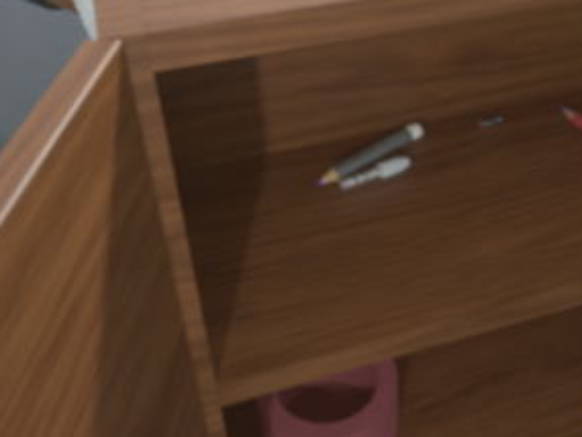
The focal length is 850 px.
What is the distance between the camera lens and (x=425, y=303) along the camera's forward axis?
1.582ft

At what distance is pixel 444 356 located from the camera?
711 mm

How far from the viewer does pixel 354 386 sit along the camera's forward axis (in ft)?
2.289

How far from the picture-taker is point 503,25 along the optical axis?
586 millimetres

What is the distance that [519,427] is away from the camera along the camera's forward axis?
650mm

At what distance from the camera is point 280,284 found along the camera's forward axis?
0.505 metres

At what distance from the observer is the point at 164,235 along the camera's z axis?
15.15 inches

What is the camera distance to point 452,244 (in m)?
0.518

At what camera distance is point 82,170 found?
11.67 inches
